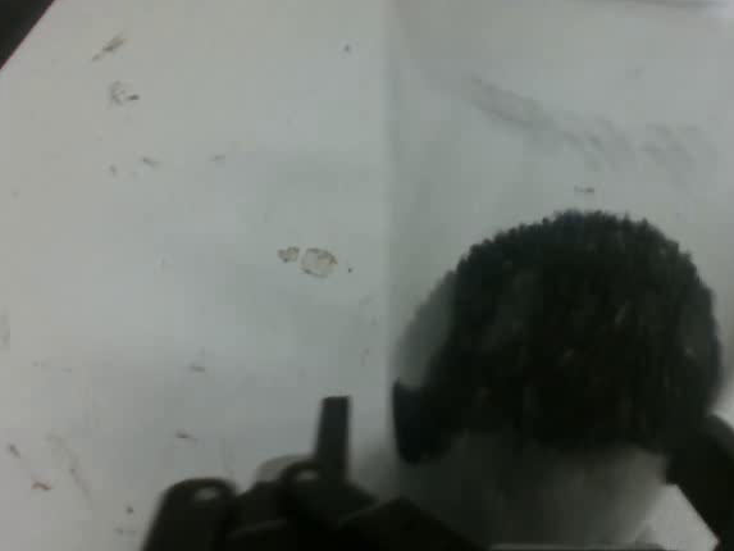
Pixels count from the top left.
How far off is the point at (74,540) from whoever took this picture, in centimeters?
20.8 cm

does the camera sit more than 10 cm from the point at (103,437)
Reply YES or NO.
YES

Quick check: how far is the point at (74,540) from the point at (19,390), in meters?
0.055 m

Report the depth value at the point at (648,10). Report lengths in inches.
14.6 in

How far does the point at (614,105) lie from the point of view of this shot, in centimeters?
33.9 cm

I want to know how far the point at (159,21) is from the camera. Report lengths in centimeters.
36.5 cm

